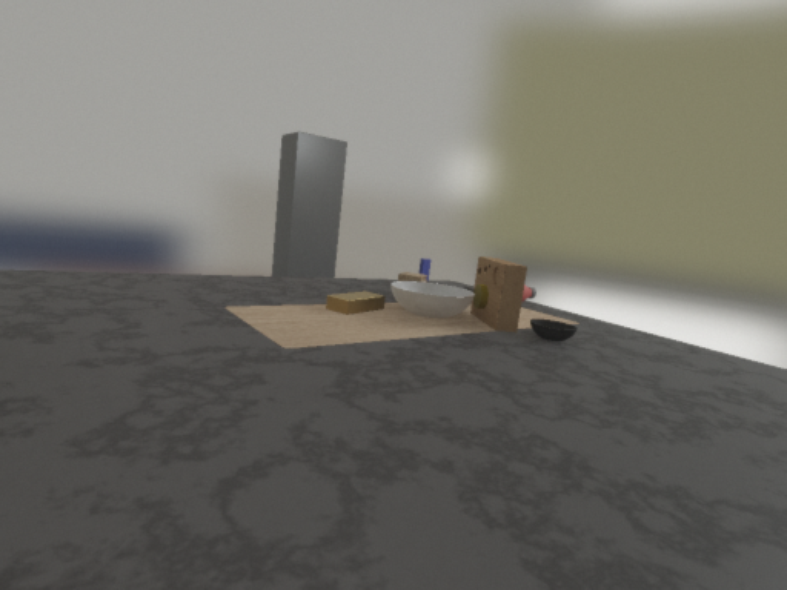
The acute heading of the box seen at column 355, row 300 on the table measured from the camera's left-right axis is 55 deg.
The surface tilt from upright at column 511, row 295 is 0 deg.
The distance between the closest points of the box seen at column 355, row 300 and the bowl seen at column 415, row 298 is 1.5 centimetres.
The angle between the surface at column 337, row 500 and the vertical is 90 deg.
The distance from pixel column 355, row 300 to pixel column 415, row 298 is 10.8 centimetres.
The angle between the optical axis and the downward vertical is 81 deg.
